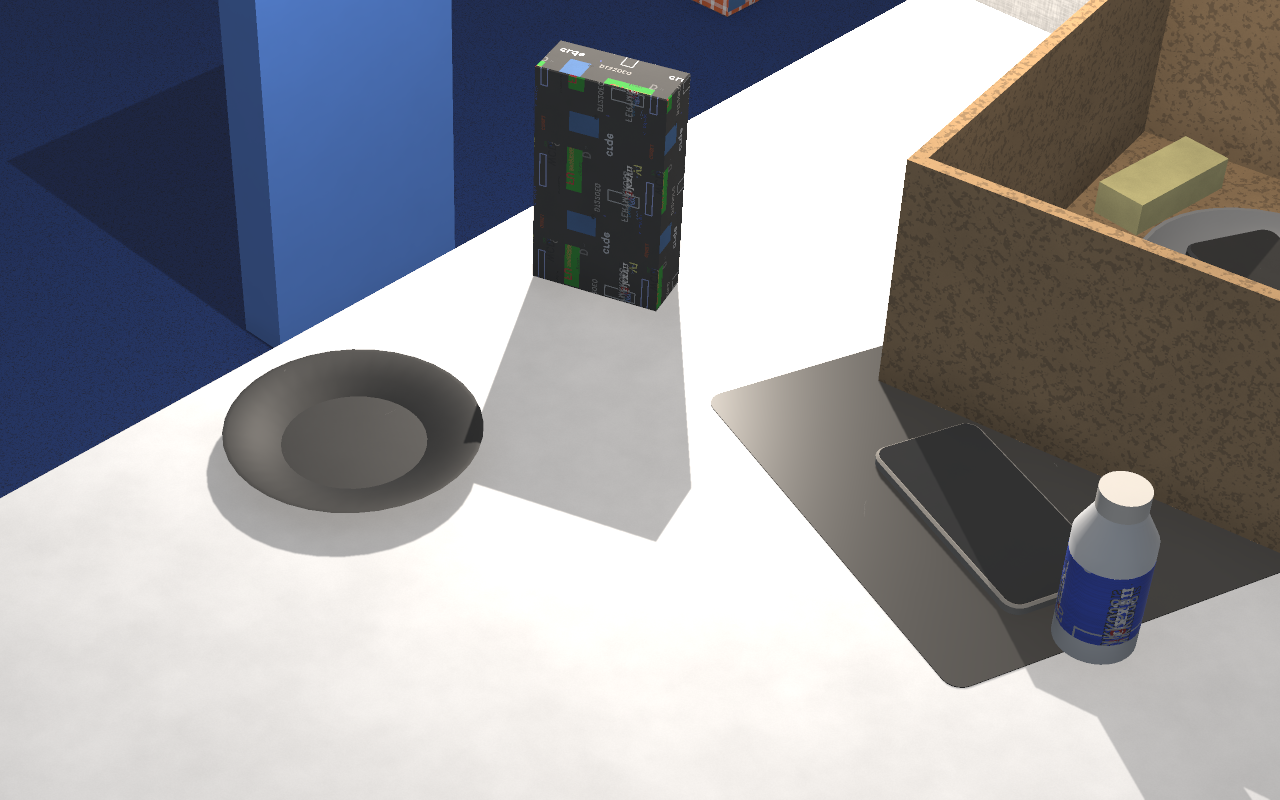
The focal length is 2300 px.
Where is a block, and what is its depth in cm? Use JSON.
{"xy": [1160, 185], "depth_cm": 164.3}
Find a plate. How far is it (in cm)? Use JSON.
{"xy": [352, 431], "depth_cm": 143.1}
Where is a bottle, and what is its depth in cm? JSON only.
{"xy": [1107, 572], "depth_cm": 125.6}
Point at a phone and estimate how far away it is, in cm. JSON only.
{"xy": [983, 513], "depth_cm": 138.5}
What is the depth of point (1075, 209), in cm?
166.1
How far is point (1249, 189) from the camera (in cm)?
169.1
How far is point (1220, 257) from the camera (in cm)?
154.3
